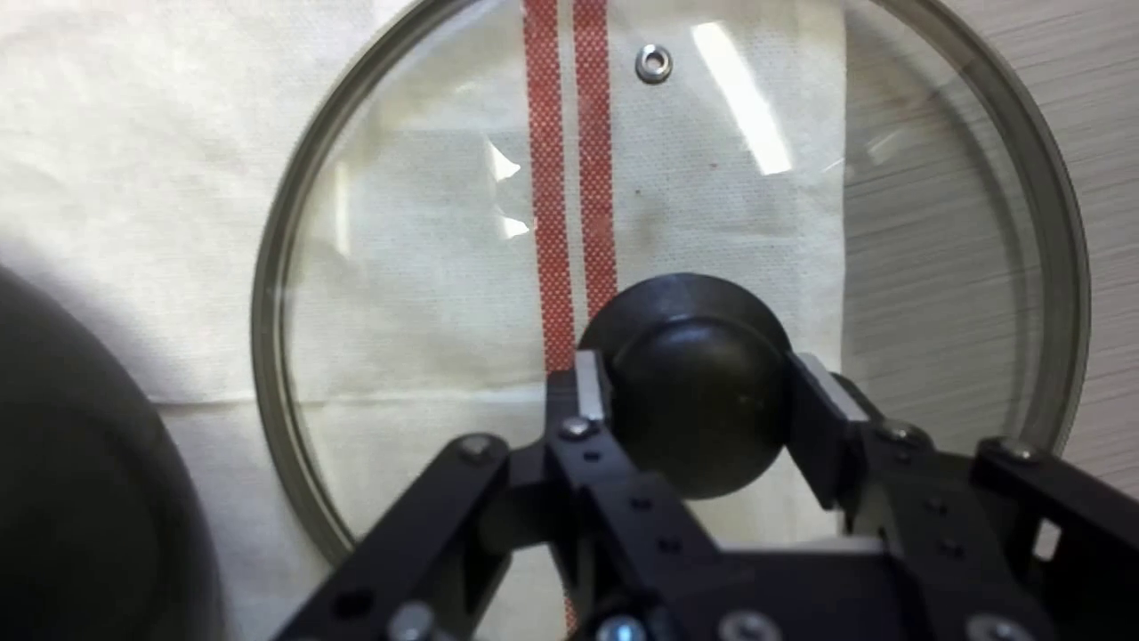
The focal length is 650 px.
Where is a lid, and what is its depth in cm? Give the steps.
Pixel: (563, 150)
Opposite edges: (255, 299), (1065, 172)
Apparent span = √((1065 − 255)² + (299 − 172)²) = 820 px
True span ≈ 24.0 cm
Distance = focal length × true span ÷ apparent span = 650 × 24.0 ÷ 820 = 19.0 cm
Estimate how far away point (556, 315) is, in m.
0.21
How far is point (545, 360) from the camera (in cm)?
20.9
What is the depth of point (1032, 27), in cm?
18.8
